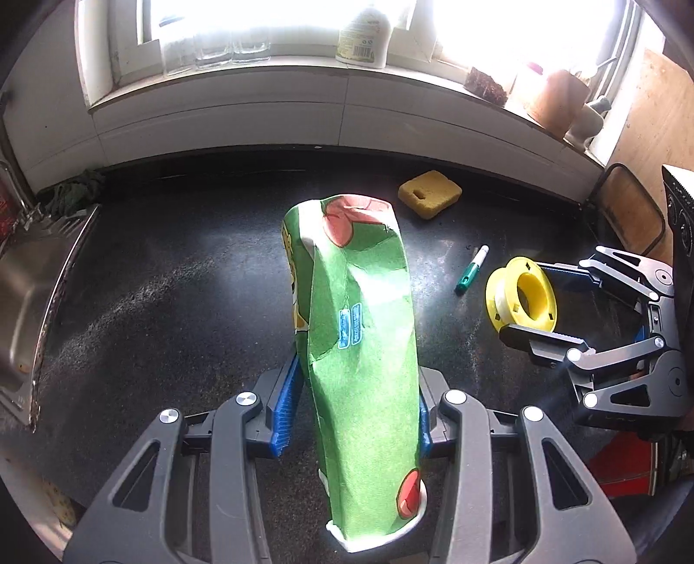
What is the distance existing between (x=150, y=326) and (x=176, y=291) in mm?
51

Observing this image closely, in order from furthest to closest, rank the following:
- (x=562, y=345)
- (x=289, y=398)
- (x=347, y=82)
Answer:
(x=347, y=82) > (x=562, y=345) > (x=289, y=398)

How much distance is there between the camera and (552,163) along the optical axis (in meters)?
0.41

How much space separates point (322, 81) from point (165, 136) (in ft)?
0.89

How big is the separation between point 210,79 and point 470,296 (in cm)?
47.0

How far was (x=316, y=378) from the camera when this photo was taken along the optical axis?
80 millimetres

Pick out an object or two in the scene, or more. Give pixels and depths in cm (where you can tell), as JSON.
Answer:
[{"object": "spool", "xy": [521, 294]}, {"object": "crumpled green drink carton", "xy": [360, 347], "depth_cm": 8.2}, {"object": "dark countertop", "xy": [174, 303], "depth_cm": 25.0}]

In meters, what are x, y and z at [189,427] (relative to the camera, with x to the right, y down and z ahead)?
(-0.051, 0.047, 0.065)

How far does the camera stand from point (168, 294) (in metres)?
0.25

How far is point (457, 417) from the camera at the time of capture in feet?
0.23

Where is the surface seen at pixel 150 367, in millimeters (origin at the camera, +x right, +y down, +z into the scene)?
(-203, 89, 206)

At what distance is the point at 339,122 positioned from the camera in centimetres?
35.6

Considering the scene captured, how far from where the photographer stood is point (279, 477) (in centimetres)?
17.8

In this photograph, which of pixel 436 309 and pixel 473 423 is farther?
pixel 436 309

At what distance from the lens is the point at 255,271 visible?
0.949ft

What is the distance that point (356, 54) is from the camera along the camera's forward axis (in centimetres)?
27.9

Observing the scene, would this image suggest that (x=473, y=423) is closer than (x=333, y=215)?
Yes

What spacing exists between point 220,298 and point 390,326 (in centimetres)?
23.5
